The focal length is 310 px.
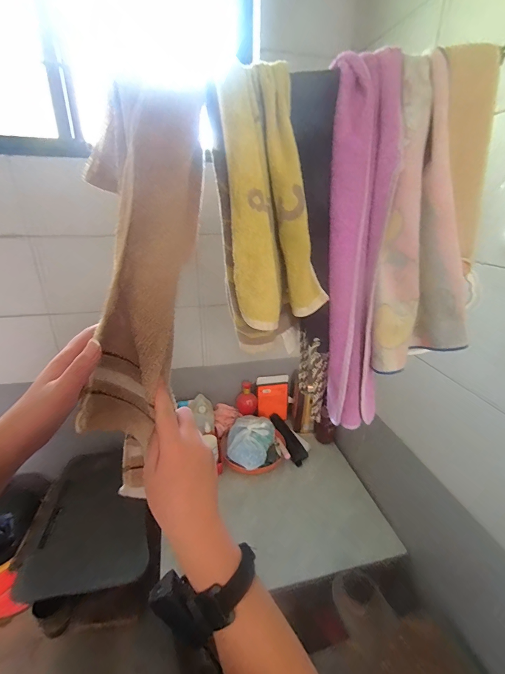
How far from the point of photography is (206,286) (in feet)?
4.419

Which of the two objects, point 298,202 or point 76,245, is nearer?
point 298,202

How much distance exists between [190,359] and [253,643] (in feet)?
4.048

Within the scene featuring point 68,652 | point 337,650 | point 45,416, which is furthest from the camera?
point 68,652

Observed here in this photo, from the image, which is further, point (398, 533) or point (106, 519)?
point (106, 519)

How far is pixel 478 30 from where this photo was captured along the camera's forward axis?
0.707 meters

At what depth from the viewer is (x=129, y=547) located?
1209mm

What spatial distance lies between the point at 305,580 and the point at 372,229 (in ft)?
3.602

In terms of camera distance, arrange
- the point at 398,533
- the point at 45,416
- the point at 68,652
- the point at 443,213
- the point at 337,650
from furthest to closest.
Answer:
the point at 68,652, the point at 398,533, the point at 337,650, the point at 443,213, the point at 45,416

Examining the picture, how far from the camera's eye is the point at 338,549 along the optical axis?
3.481ft

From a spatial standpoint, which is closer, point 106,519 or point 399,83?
point 399,83

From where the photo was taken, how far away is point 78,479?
4.280ft

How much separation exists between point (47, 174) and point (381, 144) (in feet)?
4.332

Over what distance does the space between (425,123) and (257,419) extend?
1228 mm

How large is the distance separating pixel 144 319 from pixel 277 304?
17.2 cm

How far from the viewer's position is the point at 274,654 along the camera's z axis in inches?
11.85

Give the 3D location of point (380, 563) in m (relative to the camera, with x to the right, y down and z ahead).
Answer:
(0.411, 0.730, 1.013)

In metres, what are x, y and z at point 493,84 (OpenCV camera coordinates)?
(0.314, -0.329, 0.410)

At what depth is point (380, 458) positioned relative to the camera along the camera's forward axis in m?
1.189

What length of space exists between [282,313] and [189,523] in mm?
331

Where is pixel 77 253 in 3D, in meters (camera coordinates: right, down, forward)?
(-0.723, -0.342, 1.298)

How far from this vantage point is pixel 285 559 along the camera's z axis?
1.063 metres

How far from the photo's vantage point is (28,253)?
3.892ft
